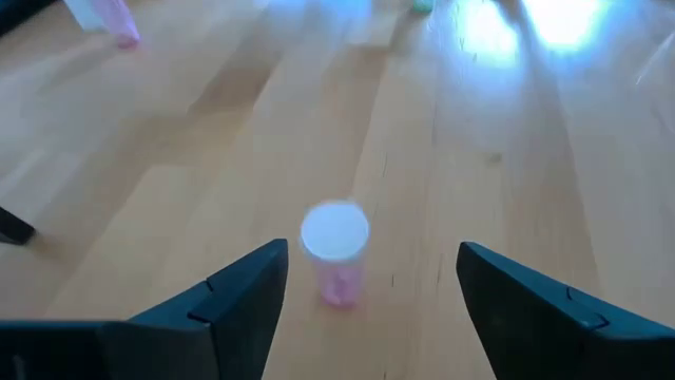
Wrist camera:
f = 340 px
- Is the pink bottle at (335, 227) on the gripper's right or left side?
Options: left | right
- left
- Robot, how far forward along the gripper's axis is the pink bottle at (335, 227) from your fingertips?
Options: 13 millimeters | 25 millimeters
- 25 millimeters
